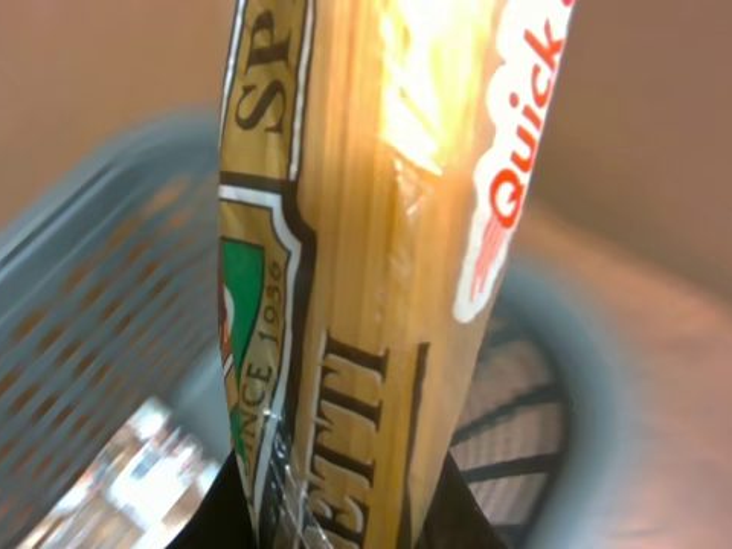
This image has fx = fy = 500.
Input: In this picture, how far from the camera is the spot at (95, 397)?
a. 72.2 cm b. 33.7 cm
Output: b
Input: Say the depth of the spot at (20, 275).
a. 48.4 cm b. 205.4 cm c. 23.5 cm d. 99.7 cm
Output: c
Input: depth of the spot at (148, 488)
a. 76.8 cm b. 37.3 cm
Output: b
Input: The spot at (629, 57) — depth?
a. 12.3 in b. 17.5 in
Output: b
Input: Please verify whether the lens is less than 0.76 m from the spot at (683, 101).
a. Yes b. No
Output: a
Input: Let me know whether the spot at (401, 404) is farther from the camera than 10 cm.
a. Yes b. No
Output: b
